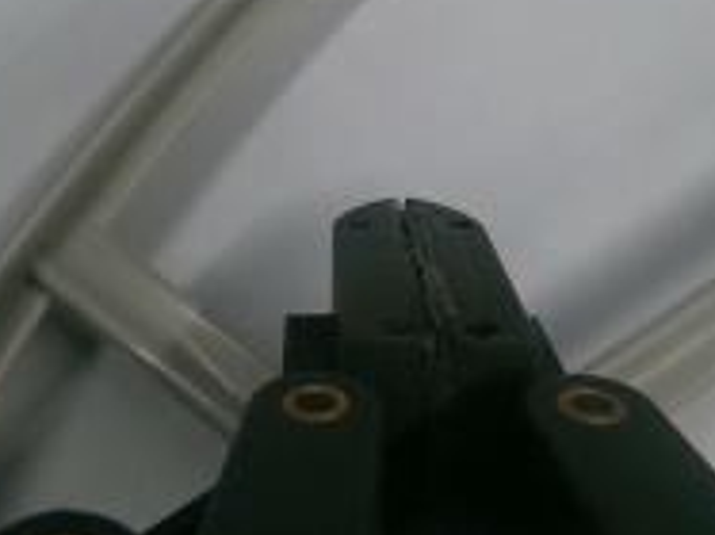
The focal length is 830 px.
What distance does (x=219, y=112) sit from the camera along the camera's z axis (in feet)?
0.416

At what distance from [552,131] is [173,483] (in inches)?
3.11

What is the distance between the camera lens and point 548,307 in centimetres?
12.7

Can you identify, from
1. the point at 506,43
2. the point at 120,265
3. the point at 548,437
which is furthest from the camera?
the point at 506,43

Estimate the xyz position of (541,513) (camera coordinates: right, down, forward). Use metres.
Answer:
(0.015, 0.021, 0.071)

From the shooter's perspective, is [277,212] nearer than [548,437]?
No

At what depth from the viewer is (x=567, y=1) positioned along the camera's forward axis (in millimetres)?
142

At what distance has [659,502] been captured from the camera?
6.3 cm

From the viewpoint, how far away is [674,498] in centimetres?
6.3

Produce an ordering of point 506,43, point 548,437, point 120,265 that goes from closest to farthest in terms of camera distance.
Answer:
point 548,437, point 120,265, point 506,43

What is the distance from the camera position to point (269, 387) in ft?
0.246

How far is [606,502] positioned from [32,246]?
0.283ft

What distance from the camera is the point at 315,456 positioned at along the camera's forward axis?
6.7cm

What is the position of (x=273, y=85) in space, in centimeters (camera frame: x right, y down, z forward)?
(-1.3, -2.9, 12.9)

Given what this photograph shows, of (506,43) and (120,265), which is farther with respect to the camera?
(506,43)

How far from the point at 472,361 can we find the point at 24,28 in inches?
3.59

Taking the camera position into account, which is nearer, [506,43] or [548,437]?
[548,437]

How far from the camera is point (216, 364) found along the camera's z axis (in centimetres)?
11.2

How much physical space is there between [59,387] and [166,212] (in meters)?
0.029

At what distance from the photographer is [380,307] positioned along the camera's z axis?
0.083 m

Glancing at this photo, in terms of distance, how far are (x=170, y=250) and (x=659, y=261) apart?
75 millimetres

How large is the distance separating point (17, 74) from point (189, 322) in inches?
1.89

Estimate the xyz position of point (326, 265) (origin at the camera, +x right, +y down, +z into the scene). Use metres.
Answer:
(-0.005, 0.000, 0.123)
